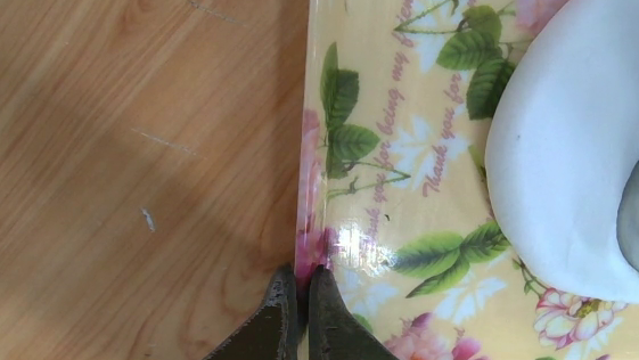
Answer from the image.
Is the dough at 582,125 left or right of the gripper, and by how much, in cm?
7.6 cm to the right.

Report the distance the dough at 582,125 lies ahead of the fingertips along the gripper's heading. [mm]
24 mm.

